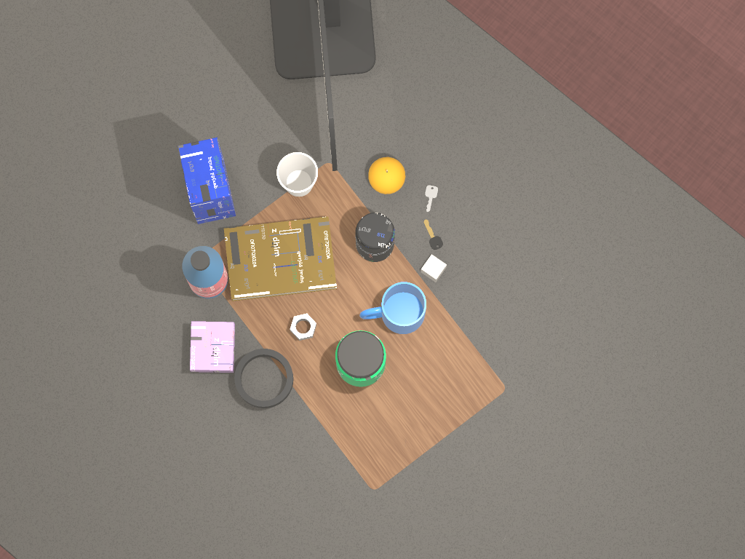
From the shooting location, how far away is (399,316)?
12.071ft

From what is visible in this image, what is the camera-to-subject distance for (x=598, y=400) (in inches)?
144.13

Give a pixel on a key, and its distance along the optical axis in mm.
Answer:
(433, 239), 3702 mm

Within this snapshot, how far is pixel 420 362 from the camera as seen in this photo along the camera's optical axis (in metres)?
3.671

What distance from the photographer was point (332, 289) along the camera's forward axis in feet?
12.106

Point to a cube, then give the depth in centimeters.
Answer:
(433, 268), 366.7 centimeters

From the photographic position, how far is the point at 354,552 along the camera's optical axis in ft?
11.876

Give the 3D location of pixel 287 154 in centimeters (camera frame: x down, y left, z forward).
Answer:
(-20.4, 13.9, 364.5)

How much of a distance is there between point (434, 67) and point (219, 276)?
1.746 feet

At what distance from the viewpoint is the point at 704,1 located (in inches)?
183.55

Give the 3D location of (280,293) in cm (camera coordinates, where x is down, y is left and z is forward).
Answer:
(2.3, 15.2, 367.8)

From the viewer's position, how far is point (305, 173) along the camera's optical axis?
371.9cm

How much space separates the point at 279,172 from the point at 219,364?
32.9 cm

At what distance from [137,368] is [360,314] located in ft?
1.252

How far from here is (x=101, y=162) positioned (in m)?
3.727

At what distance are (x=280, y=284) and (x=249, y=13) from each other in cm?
47.2
